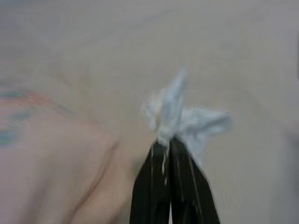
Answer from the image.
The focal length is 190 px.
Between the spot at <238, 92> and the spot at <117, 79>, which is at greater depth?
Answer: the spot at <117, 79>
Need the closer of the spot at <149, 63> and the spot at <57, 115> to the camera.
Answer: the spot at <57, 115>
Say the depth of the spot at <150, 165>.
Answer: 8.2 cm
What's the 3D distance the spot at <130, 138> to the spot at <117, 79>?
Answer: 13.9 cm
Please report the distance between the lens and the spot at <130, 138>.
Answer: 27.6 cm
